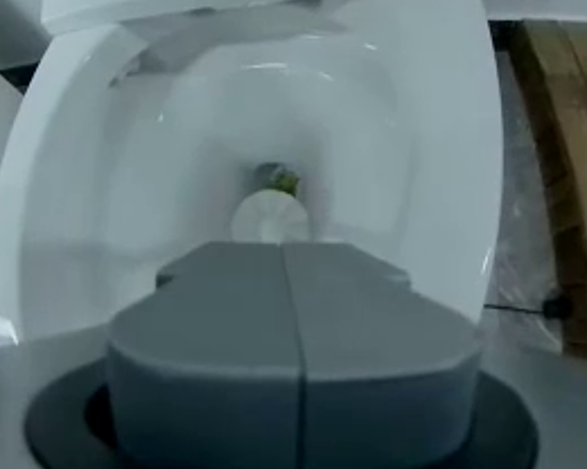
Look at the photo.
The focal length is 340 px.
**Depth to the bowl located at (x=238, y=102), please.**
Roughly 37.1 centimetres from the viewpoint.

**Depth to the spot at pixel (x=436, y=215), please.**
Roughly 18.0 centimetres from the viewpoint.

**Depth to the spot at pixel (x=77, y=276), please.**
Roughly 27.4 centimetres from the viewpoint.

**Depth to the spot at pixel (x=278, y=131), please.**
Roughly 39.7 centimetres from the viewpoint.

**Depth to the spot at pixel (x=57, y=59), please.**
Roughly 25.6 centimetres from the viewpoint.

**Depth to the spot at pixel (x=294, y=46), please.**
Roughly 32.7 centimetres from the viewpoint.

